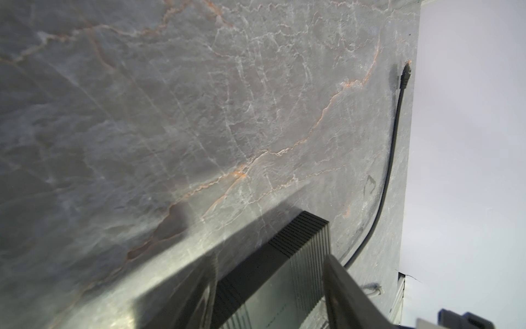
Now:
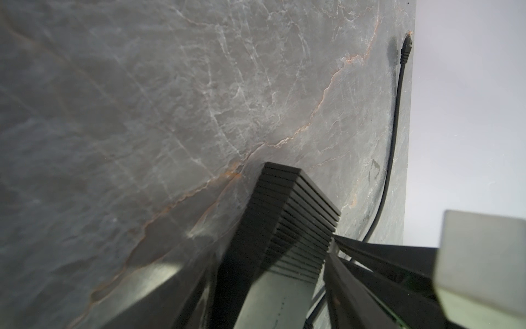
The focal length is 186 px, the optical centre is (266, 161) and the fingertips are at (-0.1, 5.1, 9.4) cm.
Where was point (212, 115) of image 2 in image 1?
[227, 125]
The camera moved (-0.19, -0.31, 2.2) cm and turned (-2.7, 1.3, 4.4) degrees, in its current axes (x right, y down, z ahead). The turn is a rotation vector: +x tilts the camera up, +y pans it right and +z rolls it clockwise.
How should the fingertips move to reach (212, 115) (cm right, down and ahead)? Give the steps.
In image 1: (227, 125)
Lens distortion: small
With the camera's turn undone = (227, 125) rotated by (2.7, -1.3, -4.4) degrees = (219, 119)
Shift in x = 219 - 212 = 7 px, too small to triangulate
Estimated depth ≈ 9.1 cm
Right of the camera ≈ -2.7 cm
Down from the camera ≈ -2.1 cm
From the fingertips = (right, down, depth) - fingertips = (-2.7, -2.1, 9.1) - (-0.1, 5.1, 9.4) = (-2.6, -7.2, -0.3) cm
Would closing now pinch that exact spot? no
